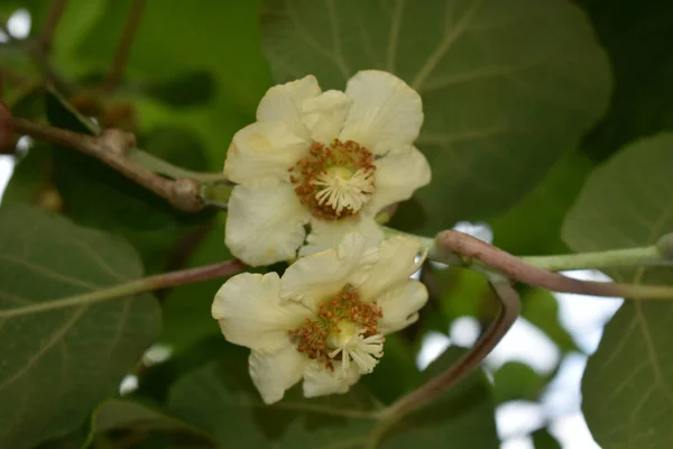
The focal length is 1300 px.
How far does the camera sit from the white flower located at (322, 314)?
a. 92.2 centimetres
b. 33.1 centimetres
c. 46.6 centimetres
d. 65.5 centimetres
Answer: b. 33.1 centimetres
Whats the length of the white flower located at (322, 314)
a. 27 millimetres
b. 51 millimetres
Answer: b. 51 millimetres
